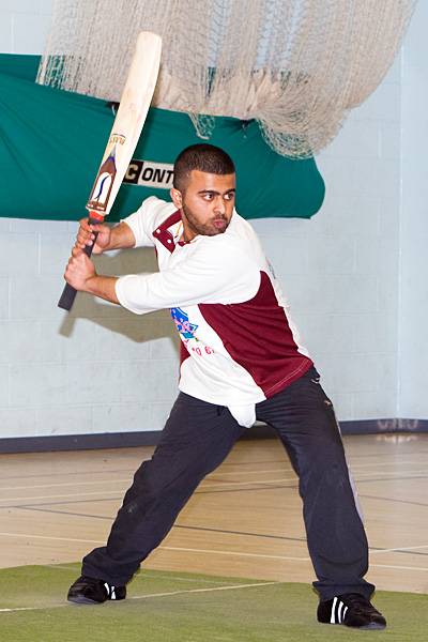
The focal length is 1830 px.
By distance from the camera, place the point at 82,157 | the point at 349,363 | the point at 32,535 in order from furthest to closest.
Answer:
the point at 349,363 > the point at 82,157 > the point at 32,535

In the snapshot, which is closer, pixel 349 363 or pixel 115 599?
pixel 115 599

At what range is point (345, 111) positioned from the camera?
43.6ft

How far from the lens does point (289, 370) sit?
622cm

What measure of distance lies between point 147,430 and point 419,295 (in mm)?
3095

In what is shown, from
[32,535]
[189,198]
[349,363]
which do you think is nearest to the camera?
[189,198]

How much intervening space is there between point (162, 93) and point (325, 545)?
278 inches

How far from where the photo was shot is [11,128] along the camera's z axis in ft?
40.3

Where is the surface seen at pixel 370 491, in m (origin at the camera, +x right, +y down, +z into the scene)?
(0.97, 1.06, 11.38)

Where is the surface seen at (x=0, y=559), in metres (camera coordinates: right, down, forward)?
(-0.95, 1.06, 8.18)

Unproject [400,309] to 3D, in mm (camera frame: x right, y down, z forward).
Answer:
(1671, -101, 16409)

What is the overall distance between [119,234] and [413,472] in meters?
6.49

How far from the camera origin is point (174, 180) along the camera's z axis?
20.4ft

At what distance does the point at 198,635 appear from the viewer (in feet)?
19.0

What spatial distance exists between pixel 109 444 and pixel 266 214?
7.28ft

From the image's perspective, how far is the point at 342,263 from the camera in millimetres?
15875

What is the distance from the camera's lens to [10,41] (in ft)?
43.8

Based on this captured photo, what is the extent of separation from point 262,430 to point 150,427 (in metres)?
1.23

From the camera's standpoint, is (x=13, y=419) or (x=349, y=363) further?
(x=349, y=363)

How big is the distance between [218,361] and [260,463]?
7.19m

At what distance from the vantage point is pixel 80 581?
650 centimetres

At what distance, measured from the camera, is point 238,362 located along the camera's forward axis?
20.2 ft
